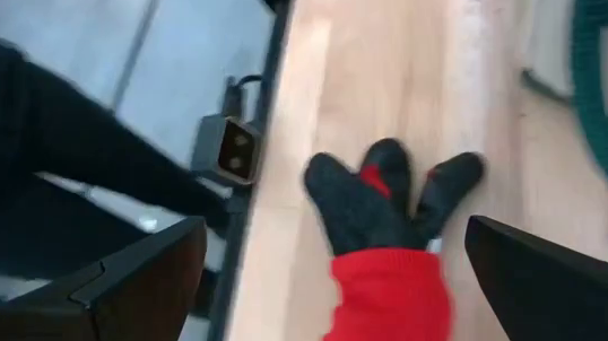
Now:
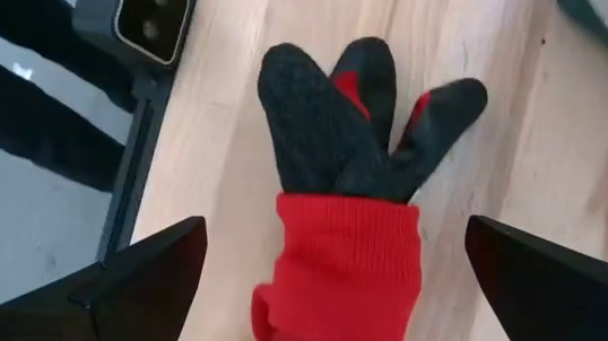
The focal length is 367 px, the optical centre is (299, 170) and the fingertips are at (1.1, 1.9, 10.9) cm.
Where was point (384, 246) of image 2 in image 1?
[411, 283]
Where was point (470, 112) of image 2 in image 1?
[469, 176]
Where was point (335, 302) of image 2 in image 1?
[378, 331]
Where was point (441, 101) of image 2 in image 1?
[442, 171]
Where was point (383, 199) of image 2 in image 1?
[404, 247]
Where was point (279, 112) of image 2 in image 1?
[319, 197]
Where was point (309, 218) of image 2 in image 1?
[351, 270]
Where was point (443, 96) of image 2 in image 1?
[445, 168]
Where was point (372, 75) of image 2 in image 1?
[389, 163]
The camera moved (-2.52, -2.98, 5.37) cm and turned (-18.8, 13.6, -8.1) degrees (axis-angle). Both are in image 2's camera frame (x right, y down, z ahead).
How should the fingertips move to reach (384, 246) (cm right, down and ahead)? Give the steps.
In image 1: (411, 283)
Lens distortion: small
Without the rotation = (411, 283) rotated by (18.8, -13.6, 8.1) degrees = (310, 165)
Shift in y = 165 - 246 = -81 px
Pixels from centre = 165 - 170 = -5 px
Depth = (focal length × move down - pixels from centre × move ahead) / shift = (367 × (-2.98) - (-5) × 5.37) / (-81) = (-1093.66 - (-26.85)) / (-81) = -1066.81 / (-81) = 13.2 cm
Right of the camera = (x - centre x) × depth / focal length = (384 - 299) × 13.2 / 367 = 3.1 cm
Down from the camera = (y - centre y) × depth / focal length = (246 - 170) × 13.2 / 367 = 2.7 cm
Offset = (right, down, depth) - fingertips = (3.1, 2.7, 13.2) - (1.1, 1.9, 10.9) = (2.0, 0.8, 2.3) cm
Between the fingers? no
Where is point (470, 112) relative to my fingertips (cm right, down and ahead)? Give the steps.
In image 1: (469, 176)
Lens distortion: small
Without the rotation = (469, 176) rotated by (18.8, -13.6, 8.1) degrees = (382, 74)
Shift in x = 382 - 470 = -88 px
Pixels from centre = 382 - 299 = 83 px
Depth = (focal length × move right - pixels from centre × move ahead) / shift = (367 × (-2.52) - 83 × 5.37) / (-88) = (-924.84 - 445.71) / (-88) = -1370.55 / (-88) = 15.6 cm
Right of the camera = (x - centre x) × depth / focal length = (470 - 299) × 15.6 / 367 = 7.3 cm
Down from the camera = (y - centre y) × depth / focal length = (112 - 170) × 15.6 / 367 = -2.5 cm
Offset = (right, down, depth) - fingertips = (7.3, -2.5, 15.6) - (1.1, 1.9, 10.9) = (6.2, -4.4, 4.7) cm
Between the fingers? no
